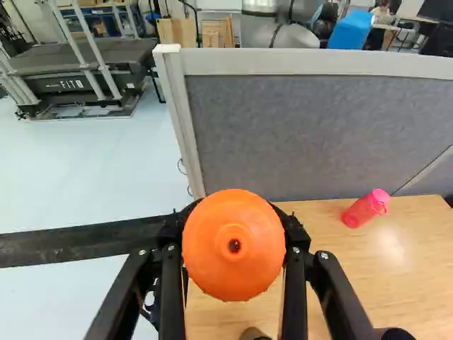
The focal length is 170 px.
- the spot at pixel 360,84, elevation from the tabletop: 428 mm
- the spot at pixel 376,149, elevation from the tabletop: 240 mm
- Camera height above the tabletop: 574 mm
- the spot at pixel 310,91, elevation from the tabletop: 412 mm
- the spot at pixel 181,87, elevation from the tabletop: 428 mm
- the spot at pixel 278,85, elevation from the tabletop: 422 mm
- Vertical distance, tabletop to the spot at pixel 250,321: 0 mm
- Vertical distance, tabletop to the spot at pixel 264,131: 311 mm
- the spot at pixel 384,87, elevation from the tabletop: 422 mm
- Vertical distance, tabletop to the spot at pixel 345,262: 0 mm
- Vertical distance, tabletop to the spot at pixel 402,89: 419 mm
